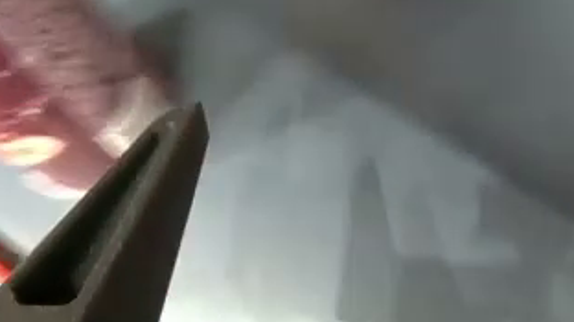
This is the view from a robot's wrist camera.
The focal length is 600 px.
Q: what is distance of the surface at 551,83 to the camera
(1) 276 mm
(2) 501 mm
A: (1)
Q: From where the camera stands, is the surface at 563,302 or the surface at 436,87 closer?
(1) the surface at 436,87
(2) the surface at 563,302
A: (2)
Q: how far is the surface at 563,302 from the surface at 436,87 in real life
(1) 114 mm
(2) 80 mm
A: (1)
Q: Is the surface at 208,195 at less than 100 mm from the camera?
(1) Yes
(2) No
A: (2)
